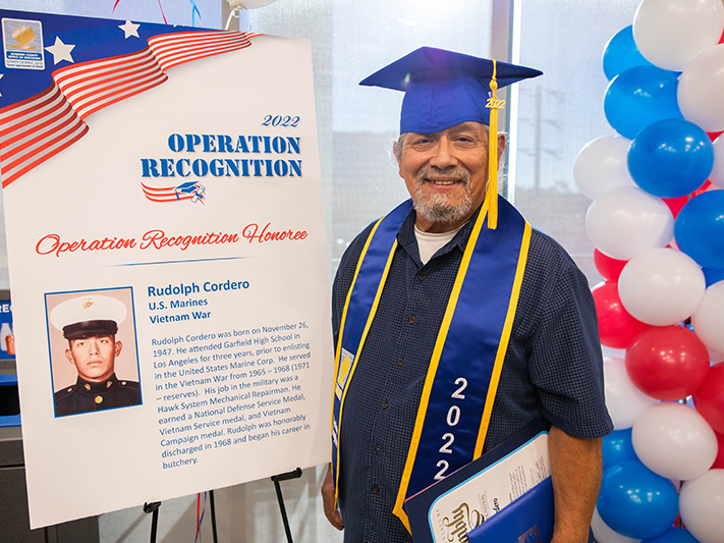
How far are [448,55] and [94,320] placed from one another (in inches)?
41.5

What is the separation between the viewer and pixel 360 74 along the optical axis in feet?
7.34

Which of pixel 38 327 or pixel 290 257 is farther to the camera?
pixel 290 257

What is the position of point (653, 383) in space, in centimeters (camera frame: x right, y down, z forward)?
(100, 38, 171)

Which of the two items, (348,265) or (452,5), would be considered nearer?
(348,265)

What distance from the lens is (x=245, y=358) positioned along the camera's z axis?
51.1 inches

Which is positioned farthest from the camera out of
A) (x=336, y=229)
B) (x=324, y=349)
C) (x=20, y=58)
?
(x=336, y=229)

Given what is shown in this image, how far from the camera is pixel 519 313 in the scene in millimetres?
1143

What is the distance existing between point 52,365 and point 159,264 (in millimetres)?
321

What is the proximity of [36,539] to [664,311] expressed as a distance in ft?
6.97

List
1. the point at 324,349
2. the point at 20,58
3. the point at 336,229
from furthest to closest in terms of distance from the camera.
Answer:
the point at 336,229
the point at 324,349
the point at 20,58

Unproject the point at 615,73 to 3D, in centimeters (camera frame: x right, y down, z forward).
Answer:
(103, -80, 203)

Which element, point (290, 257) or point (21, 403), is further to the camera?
point (290, 257)

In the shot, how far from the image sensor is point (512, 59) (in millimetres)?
2479

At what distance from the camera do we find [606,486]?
179cm

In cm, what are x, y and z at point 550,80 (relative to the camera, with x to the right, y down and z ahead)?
(93, -94, 245)

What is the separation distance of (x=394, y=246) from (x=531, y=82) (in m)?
1.57

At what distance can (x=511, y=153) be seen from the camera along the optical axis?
8.31 feet

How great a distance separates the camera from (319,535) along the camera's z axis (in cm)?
231

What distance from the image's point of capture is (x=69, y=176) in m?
1.12

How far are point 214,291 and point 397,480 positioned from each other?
0.65m

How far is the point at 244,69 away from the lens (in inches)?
50.8

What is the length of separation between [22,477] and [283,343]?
34.7 inches
